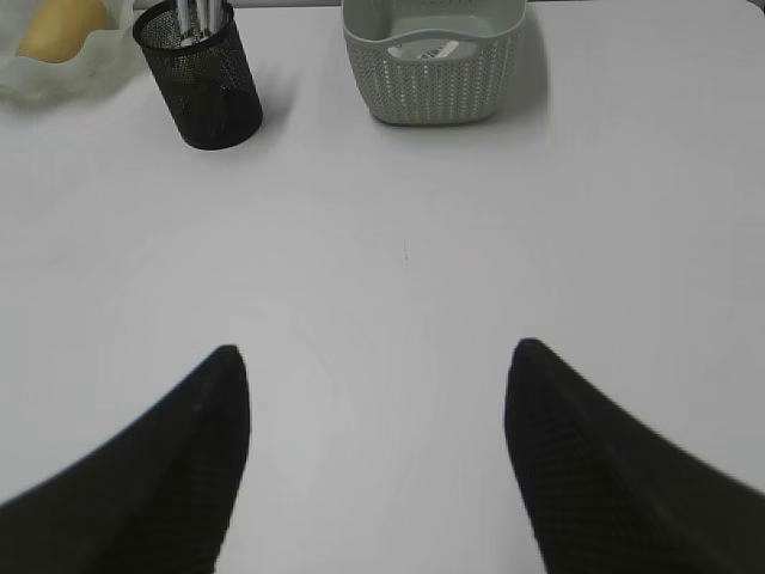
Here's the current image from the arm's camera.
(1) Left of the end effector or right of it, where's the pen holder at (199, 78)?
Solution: left
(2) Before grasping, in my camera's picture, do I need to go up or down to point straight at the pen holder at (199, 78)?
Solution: up
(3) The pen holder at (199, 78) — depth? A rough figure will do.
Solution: ~46 cm
